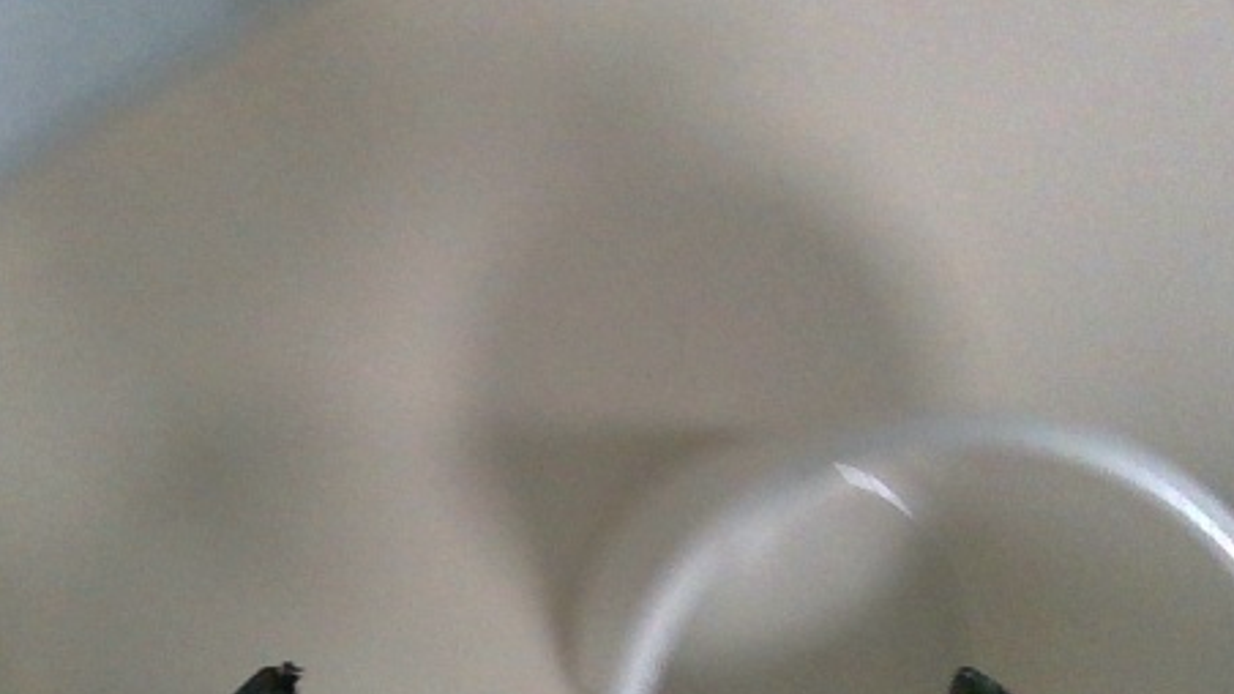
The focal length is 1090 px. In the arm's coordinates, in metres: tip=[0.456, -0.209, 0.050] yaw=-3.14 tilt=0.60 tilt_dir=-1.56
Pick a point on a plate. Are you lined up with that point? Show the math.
Plate: pixel (309, 304)
Going straight down, the gripper lands at: (537, 584)
Offset right in the image ~ -0.046 m
Offset up in the image ~ 0.053 m
Image right, in the arm's axes = (cos(yaw), sin(yaw)) = (cos(-3.14), sin(-3.14)) = (-1.000, -0.002)
Image up, in the arm's axes = (-sin(yaw), cos(yaw)) = (0.002, -1.000)
Move = offset right * image right + offset up * image up = -0.046 * (-1.000, -0.002) + 0.053 * (0.002, -1.000) = (0.046, -0.053) m
Goal = tip + move = (0.456, -0.209) + (0.046, -0.053) = (0.502, -0.262) m
Distance to move = sqrt(0.046**2 + (-0.053)**2) = 0.070 m
Lined up (within 0.02 m)? 0.070 >= 0.02, so no
